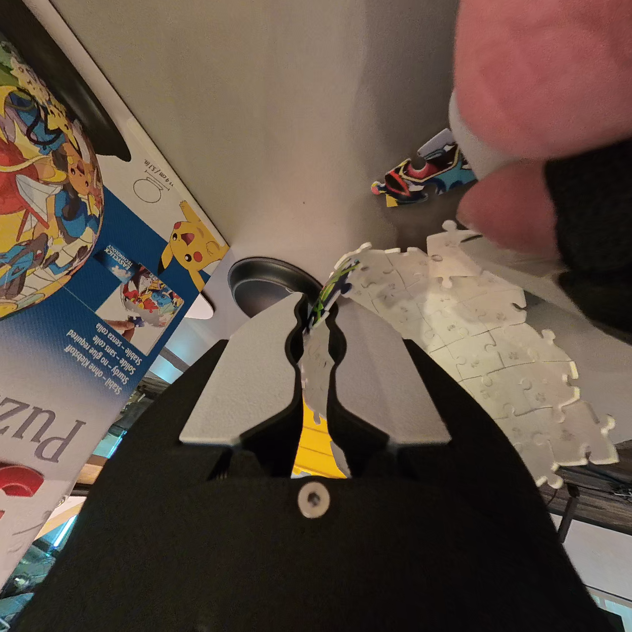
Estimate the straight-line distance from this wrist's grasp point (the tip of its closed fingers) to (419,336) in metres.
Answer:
0.063

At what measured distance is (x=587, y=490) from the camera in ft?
7.865

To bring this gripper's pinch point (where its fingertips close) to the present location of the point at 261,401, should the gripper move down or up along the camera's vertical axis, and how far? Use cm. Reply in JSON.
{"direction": "down", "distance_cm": 3.3}

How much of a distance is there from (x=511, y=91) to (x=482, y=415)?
67mm

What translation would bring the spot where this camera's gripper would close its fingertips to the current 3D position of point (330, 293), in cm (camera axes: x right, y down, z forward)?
(0.6, 0.1, -3.6)

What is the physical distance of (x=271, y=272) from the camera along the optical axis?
0.614 ft

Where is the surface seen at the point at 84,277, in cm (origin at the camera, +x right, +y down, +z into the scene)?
(-9.8, -1.6, 11.2)

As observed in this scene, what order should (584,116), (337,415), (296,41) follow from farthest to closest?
(296,41) > (337,415) > (584,116)

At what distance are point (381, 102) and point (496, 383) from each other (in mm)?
139

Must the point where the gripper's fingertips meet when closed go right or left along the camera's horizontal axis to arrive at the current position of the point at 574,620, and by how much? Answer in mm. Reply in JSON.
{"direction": "right", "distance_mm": 38}

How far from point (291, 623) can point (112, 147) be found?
0.171 meters

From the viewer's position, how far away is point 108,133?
4.70 inches

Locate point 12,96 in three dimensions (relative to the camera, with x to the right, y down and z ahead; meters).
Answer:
(-0.106, -0.077, 0.093)

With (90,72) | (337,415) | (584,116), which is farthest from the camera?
(90,72)

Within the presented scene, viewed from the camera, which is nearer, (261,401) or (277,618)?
(277,618)

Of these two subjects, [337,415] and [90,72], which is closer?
[337,415]

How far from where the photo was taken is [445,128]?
10.0cm

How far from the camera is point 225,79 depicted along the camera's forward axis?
0.107 metres

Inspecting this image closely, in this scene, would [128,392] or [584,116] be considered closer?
[584,116]

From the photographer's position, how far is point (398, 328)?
15.3 cm

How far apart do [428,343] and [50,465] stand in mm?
179

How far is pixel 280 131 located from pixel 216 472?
130 millimetres

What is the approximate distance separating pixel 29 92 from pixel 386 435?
0.167m

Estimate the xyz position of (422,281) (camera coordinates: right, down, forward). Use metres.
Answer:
(0.055, -0.018, 0.138)

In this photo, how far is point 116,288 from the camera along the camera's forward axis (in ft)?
0.403

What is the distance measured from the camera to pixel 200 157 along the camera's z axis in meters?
0.138

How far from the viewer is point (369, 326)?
0.101 meters
